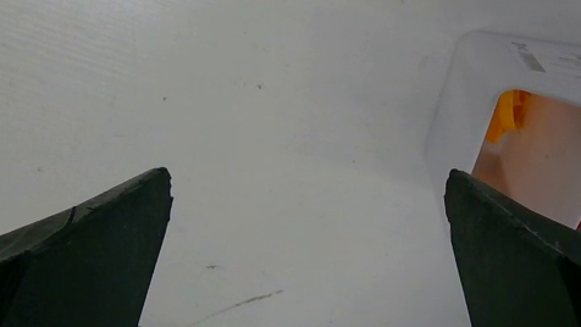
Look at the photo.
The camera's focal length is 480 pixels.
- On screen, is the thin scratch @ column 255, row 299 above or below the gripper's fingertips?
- The thin scratch @ column 255, row 299 appears below the gripper's fingertips in the frame.
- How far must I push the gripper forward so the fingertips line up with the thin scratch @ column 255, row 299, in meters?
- Along the tool axis, the thin scratch @ column 255, row 299 sits beyond the tool tip by 0.051m.
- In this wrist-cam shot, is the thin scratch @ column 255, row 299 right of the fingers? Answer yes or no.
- no
